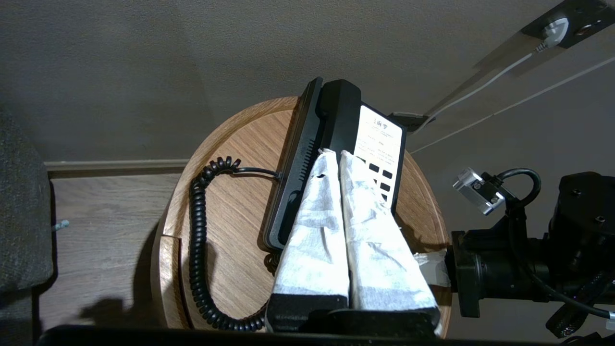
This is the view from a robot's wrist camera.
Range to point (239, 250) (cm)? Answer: 34.6 cm.
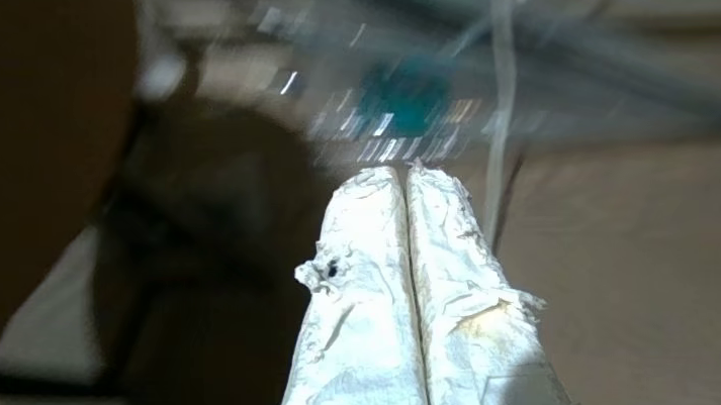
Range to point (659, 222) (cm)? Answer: 70.0 cm.
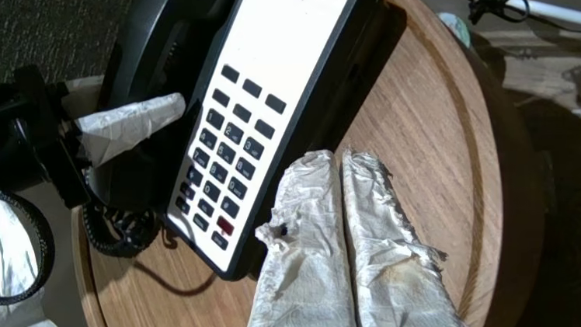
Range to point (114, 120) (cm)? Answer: 31.6 cm.
